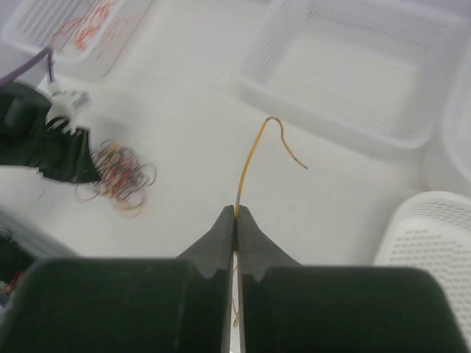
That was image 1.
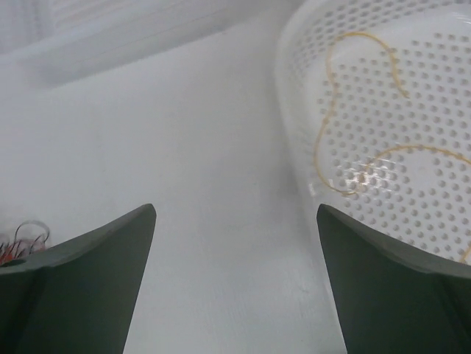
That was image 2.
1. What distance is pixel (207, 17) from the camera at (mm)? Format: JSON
{"estimate_mm": 327}
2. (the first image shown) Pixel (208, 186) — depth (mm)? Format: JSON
{"estimate_mm": 572}
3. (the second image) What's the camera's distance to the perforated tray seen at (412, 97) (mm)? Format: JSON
{"estimate_mm": 302}
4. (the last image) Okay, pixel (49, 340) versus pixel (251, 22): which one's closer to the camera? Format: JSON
{"estimate": "pixel (49, 340)"}
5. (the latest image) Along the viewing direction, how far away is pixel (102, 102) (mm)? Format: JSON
{"estimate_mm": 414}
